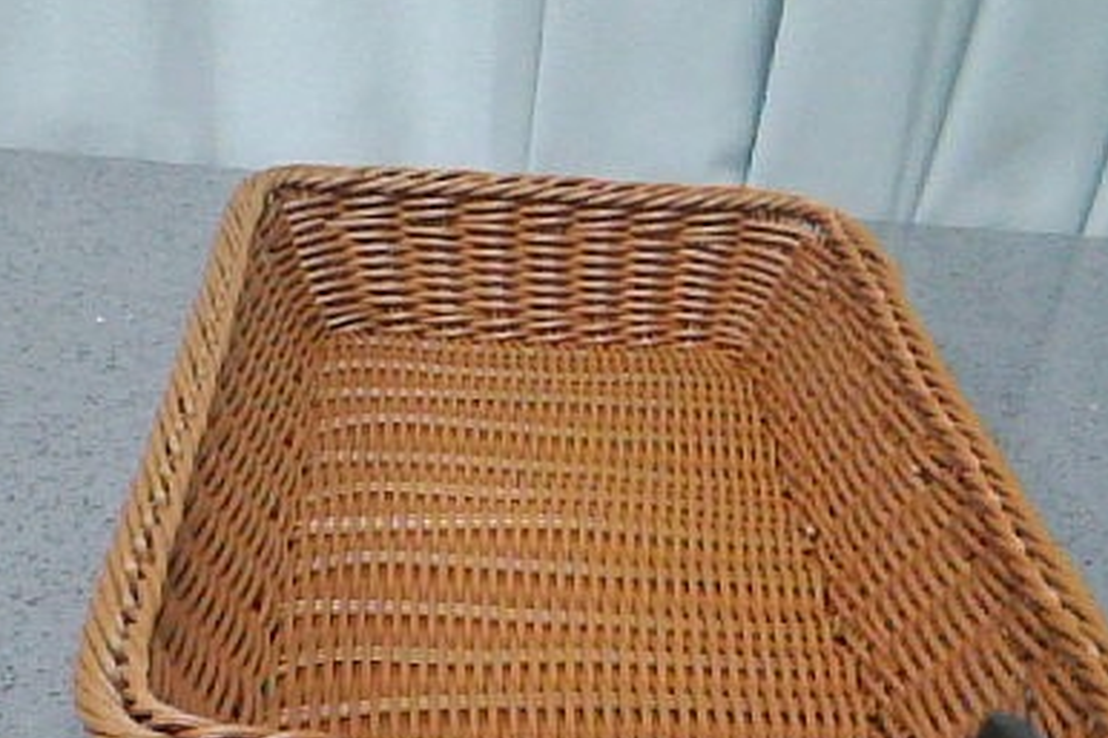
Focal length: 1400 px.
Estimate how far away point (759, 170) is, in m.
0.729
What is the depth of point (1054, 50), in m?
0.711
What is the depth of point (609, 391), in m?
0.538
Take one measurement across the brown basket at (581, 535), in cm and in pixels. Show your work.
Real size ≈ 24.1 cm
Edge pixels: (121, 524), (1037, 524)
Size in pixels = 1037 - 121 = 916 px
